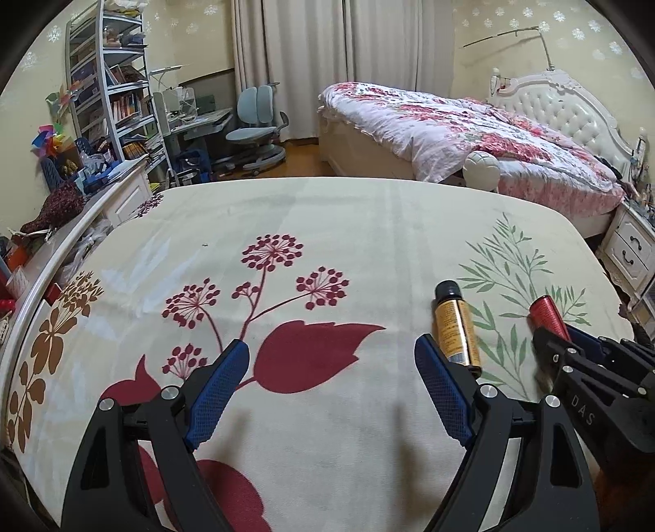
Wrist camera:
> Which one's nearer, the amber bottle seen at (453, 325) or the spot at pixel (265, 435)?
The spot at pixel (265, 435).
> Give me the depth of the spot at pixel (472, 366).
Around 11.4 cm.
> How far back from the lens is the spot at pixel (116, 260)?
Around 23.6 cm.
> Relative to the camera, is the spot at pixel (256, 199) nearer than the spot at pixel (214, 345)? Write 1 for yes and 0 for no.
0
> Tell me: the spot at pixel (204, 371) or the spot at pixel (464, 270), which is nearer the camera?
The spot at pixel (204, 371).
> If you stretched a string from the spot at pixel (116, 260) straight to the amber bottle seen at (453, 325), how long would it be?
Around 36.6 cm.
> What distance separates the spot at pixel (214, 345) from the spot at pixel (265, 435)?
Around 7.3 cm.
